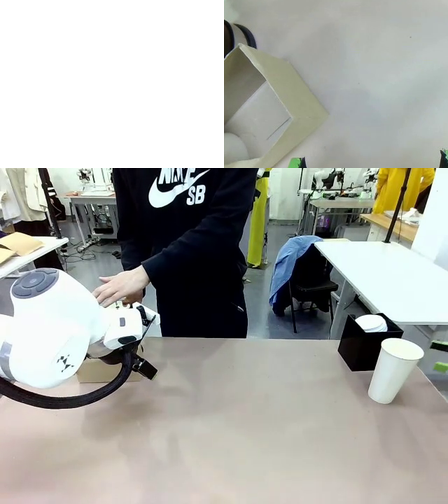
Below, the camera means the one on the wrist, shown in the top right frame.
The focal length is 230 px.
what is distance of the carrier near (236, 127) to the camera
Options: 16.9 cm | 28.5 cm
28.5 cm
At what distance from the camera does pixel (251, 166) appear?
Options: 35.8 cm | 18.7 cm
18.7 cm
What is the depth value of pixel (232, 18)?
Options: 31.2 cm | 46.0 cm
31.2 cm
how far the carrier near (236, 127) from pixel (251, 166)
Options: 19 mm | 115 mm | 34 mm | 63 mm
115 mm
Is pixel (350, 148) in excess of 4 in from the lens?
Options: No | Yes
Yes
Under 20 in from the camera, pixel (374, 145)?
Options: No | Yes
Yes
